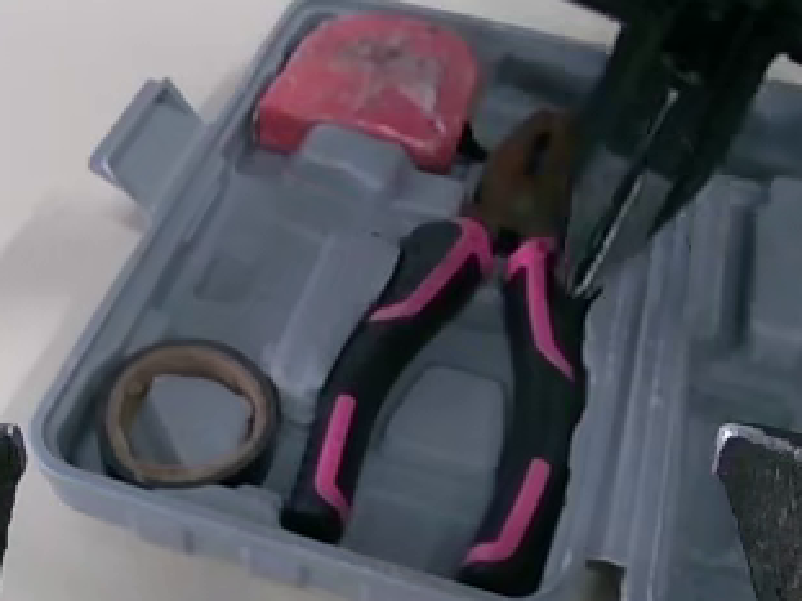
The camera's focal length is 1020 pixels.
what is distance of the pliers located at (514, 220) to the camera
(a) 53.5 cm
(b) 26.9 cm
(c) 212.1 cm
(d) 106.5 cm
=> b
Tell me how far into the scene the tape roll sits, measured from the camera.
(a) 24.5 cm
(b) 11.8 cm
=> a
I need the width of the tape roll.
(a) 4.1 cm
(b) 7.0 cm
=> a
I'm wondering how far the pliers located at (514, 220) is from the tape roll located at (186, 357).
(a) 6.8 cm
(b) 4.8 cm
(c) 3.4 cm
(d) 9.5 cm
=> d
